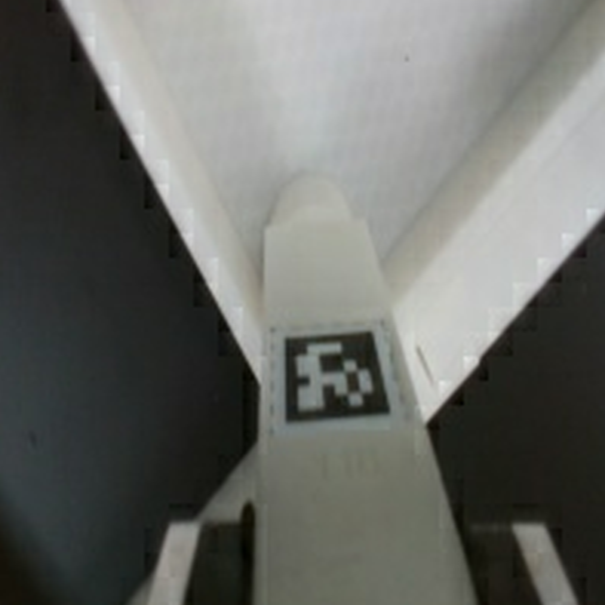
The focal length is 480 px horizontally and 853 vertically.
Operator: Check whether the distance from the camera to pixel (299, 124) exceeds 9 centimeters. Yes or no?
Robot: Yes
Operator: Camera-to-pixel (29, 32) range (cm)?
Robot: Close to 16.5 centimeters.
Operator: Please determine how far apart pixel (489, 216) and pixel (545, 238) are. Give it in cm.
Robot: About 2.0 centimeters, straight-line.
Operator: I'd like to know the distance between pixel (526, 465) and pixel (581, 96). Give it in cm.
Robot: It's about 9.6 centimeters.
Operator: Is the gap between the camera and pixel (545, 238) smaller than 25 centimeters? Yes or no?
Robot: Yes
Operator: Please identify which of pixel (526, 465) and pixel (489, 216) is nearest the camera.
Robot: Pixel (489, 216), by the look of it.
Operator: If I'm looking through this camera, how far away is pixel (581, 96) (cm)?
Robot: I'd say 15.0 centimeters.
Operator: At what distance from the camera does pixel (234, 234) appear (cm)?
Robot: The depth is 17.9 centimeters.
